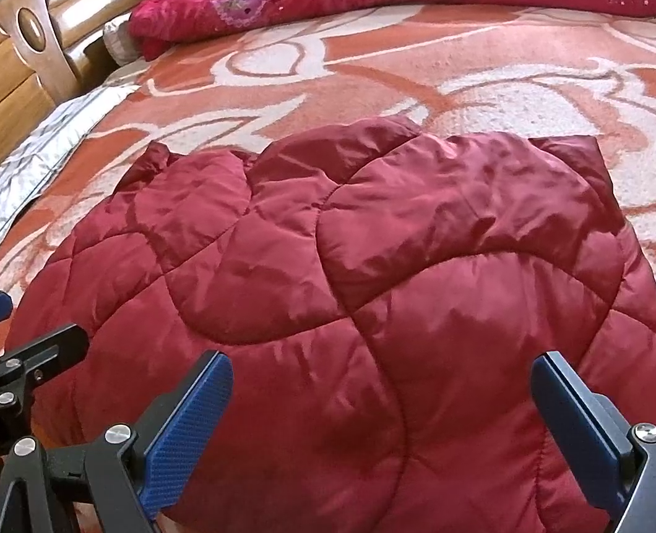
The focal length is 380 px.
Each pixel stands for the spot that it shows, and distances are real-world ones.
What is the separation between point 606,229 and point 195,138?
0.582 m

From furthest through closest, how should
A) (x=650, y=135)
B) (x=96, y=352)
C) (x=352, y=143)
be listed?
(x=650, y=135) → (x=352, y=143) → (x=96, y=352)

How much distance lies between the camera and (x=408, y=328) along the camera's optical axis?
0.550 ft

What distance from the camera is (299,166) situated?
272 millimetres

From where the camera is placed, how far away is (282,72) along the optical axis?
26.57 inches

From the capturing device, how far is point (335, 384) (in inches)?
6.36

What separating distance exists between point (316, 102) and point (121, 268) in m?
0.416

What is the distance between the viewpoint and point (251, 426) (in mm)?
158

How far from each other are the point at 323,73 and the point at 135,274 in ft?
1.740

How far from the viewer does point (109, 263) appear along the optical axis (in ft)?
0.842

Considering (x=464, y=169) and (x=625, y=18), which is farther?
(x=625, y=18)

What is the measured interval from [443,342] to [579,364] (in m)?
0.073

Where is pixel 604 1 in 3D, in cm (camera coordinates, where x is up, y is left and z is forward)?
(70.7, -70.9, 62.5)

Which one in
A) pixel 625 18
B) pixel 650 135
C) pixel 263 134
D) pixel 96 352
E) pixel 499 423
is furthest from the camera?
pixel 625 18

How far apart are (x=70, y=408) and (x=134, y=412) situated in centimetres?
7.1

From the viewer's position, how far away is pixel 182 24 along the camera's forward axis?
1015 millimetres

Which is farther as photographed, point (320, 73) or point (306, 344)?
point (320, 73)

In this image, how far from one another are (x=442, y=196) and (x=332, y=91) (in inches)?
17.13

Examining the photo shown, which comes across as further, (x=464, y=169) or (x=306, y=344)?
(x=464, y=169)

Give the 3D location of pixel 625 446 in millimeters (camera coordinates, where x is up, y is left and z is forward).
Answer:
(-38, -58, 53)

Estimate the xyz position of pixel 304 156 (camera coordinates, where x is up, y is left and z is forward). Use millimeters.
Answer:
(81, 18, 273)

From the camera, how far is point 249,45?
874 mm

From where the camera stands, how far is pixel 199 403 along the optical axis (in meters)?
0.091
